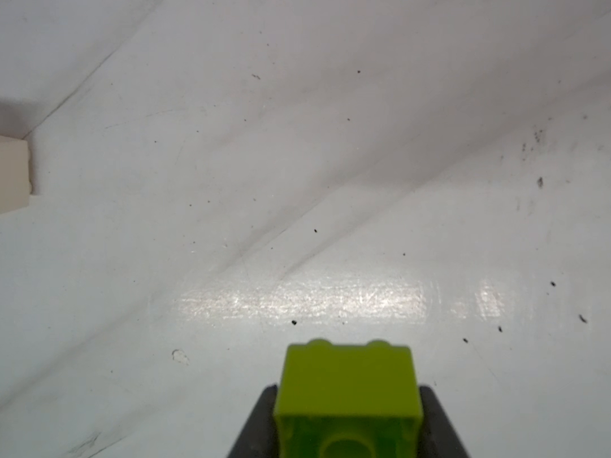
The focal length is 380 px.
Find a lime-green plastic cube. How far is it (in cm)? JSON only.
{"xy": [347, 404], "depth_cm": 8.2}
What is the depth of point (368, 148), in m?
0.169
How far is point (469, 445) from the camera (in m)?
0.197
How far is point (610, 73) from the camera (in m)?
0.151
